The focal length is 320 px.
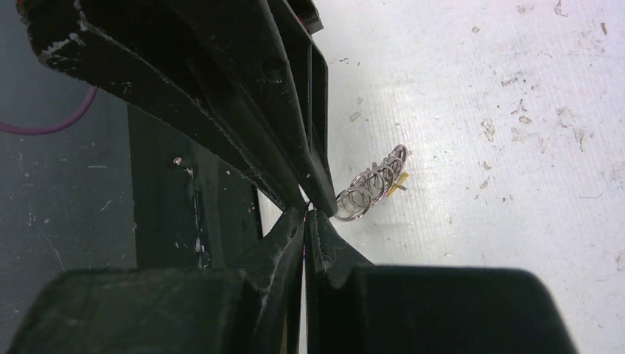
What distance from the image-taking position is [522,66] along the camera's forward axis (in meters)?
0.297

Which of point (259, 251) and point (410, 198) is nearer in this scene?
point (259, 251)

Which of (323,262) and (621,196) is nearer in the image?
(323,262)

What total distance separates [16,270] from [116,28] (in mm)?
409

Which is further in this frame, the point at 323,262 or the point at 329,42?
the point at 329,42

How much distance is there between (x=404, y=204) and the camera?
0.966 ft

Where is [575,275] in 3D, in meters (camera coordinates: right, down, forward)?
(0.220, 0.082, 0.262)

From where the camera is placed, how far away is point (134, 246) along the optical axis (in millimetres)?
331

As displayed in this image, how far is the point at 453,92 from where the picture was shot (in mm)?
304

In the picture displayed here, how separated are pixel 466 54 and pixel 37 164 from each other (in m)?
0.483

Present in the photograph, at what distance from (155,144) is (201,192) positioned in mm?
78

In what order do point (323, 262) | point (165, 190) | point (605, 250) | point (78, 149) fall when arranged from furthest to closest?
point (78, 149) → point (165, 190) → point (605, 250) → point (323, 262)

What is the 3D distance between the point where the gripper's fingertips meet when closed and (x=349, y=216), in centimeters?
15.6

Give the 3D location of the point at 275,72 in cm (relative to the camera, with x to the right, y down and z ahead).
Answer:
(-1.1, -3.4, 10.5)

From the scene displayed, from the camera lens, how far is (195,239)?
32.0 cm

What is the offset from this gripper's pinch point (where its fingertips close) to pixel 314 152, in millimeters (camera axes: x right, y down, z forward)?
(5, -30, 1)

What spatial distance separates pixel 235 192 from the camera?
1.060 feet

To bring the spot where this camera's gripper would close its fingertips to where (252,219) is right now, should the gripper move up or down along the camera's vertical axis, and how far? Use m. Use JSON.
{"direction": "down", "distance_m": 0.024}

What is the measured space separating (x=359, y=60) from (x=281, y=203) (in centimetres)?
23.0

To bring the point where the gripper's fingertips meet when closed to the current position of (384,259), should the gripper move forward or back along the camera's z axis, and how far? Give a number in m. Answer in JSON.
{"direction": "forward", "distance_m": 0.140}

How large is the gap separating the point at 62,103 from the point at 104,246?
18.2cm

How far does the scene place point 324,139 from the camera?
0.531 feet

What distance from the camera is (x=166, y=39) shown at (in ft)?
0.311

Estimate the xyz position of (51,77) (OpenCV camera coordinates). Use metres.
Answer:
(-0.315, -0.121, 0.384)

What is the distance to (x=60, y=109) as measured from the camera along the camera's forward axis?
1.228 feet

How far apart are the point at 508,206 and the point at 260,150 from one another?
24.9 cm

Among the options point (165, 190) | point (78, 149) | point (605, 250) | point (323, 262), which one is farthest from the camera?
point (78, 149)
